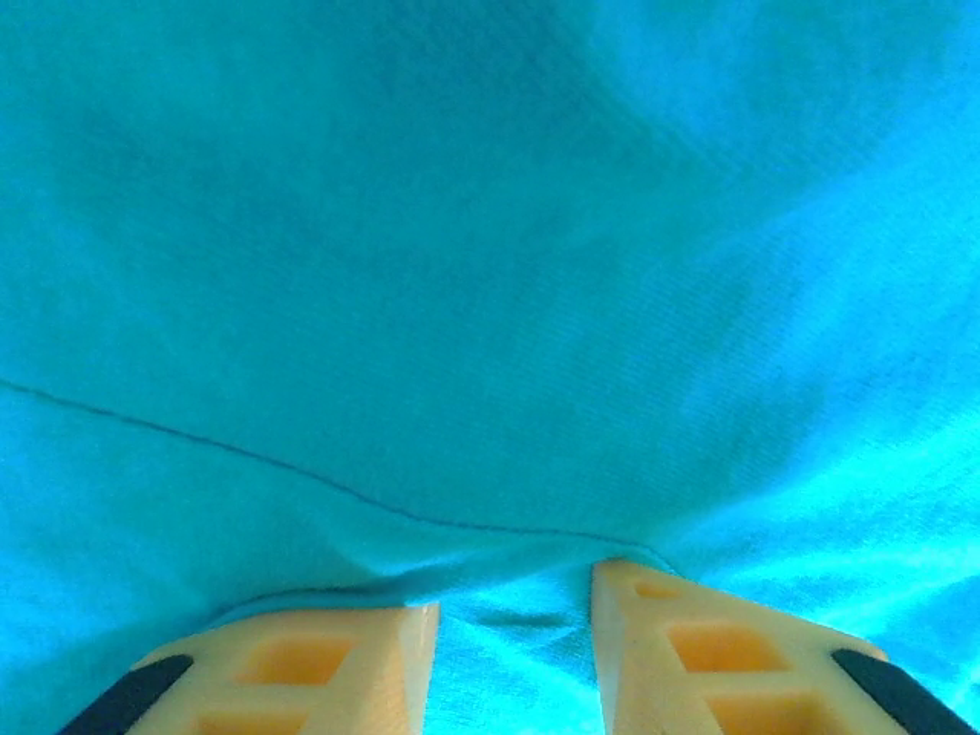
I'm the arm. In my wrist camera, how far is the cloth at column 461, row 276 above or below where I'm pointing?
up by 2.1in
How far do the fingertips need to slide left or right to match up with the cloth at column 461, row 276?
left by 0.2in
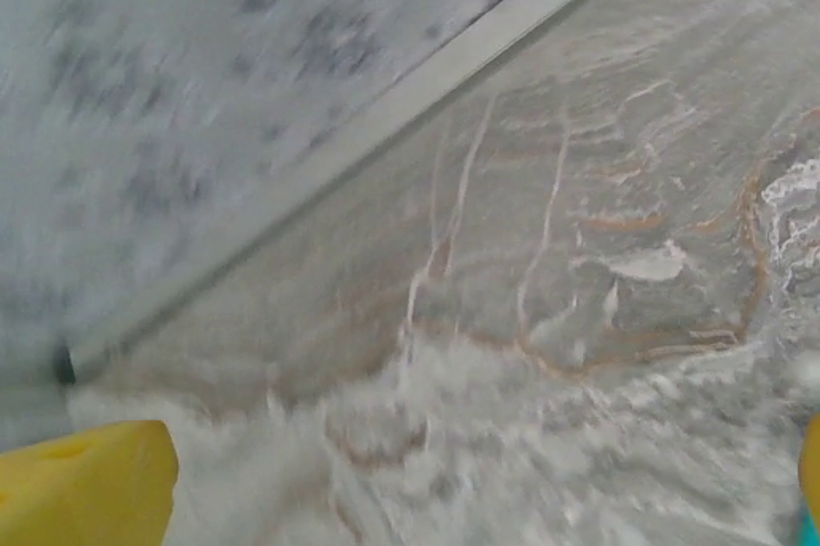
I'm the arm. In my wrist camera, how far is the pale metal strip at column 483, row 42 above or below where I'm pointing?
up by 0.9in
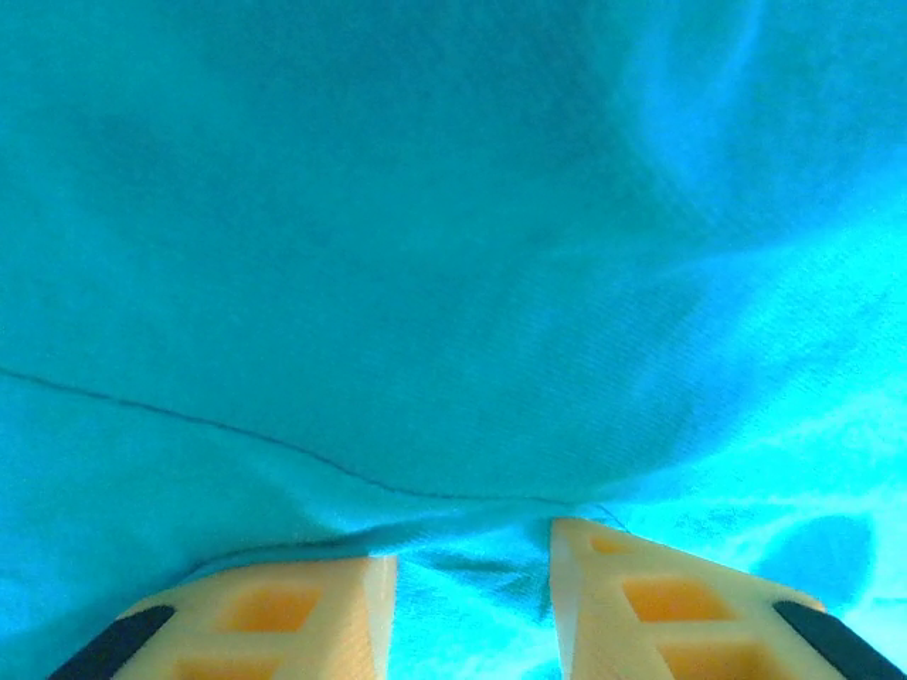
I'm the arm. In my wrist camera, how far is the teal cloth at column 425, row 255 above or below where I'm pointing?
up by 2.0in
